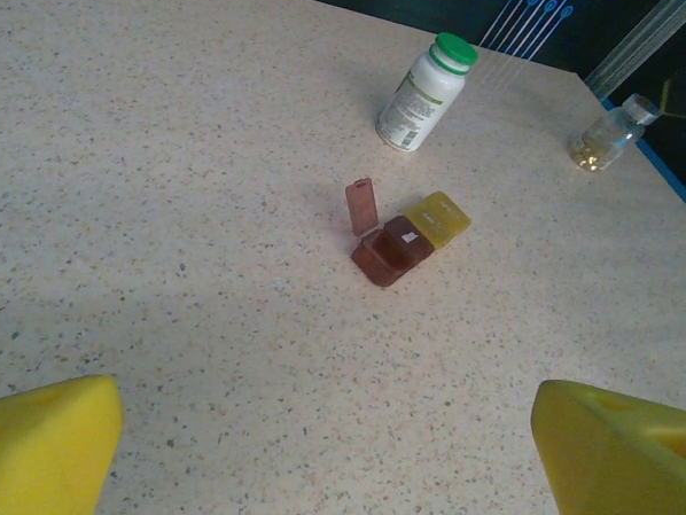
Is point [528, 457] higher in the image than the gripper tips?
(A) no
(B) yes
(A)
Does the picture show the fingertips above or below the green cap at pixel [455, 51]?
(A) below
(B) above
(A)
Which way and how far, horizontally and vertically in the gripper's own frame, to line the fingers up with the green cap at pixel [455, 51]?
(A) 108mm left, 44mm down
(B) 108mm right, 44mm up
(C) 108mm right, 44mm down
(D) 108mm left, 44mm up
(B)
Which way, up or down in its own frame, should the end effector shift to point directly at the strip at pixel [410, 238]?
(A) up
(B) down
(B)
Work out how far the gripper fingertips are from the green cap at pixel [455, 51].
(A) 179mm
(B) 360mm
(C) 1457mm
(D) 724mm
(B)
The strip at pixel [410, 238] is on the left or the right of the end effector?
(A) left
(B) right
(B)
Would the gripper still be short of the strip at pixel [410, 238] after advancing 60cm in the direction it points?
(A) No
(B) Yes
(A)
